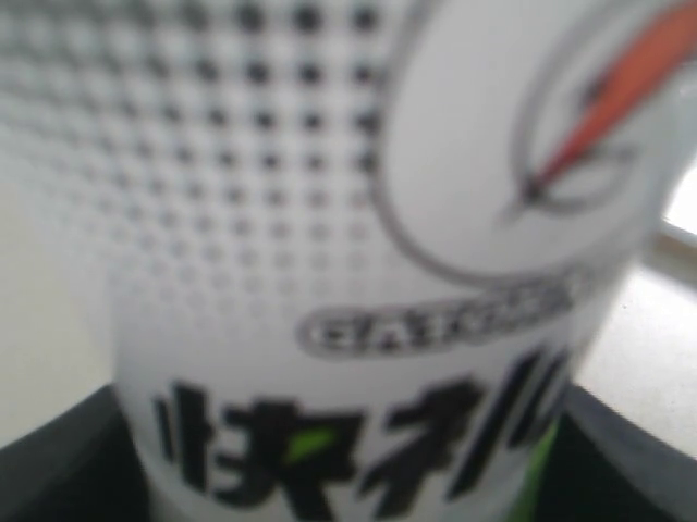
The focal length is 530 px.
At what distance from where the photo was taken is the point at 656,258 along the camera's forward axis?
0.213 meters

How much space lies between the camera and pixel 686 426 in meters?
0.153

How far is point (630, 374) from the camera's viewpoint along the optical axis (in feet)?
0.551

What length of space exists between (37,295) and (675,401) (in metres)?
0.221

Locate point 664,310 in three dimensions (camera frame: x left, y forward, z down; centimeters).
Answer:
(-11.2, 19.0, 2.6)

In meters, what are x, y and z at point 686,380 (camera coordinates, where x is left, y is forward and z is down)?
(-0.104, 0.166, 0.044)

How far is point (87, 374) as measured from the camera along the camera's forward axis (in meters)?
0.174

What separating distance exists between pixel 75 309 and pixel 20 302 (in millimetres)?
23

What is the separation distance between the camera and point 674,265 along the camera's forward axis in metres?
0.209

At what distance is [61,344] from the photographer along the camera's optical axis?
185mm

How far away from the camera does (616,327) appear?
0.603ft

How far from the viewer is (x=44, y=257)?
226 mm

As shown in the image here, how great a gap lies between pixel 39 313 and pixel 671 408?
21.2 centimetres

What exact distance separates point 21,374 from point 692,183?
0.945 feet

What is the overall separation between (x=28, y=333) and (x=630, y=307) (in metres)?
0.212

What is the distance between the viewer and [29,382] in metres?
0.172

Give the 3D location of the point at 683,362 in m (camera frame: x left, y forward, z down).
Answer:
(-0.107, 0.171, 0.040)
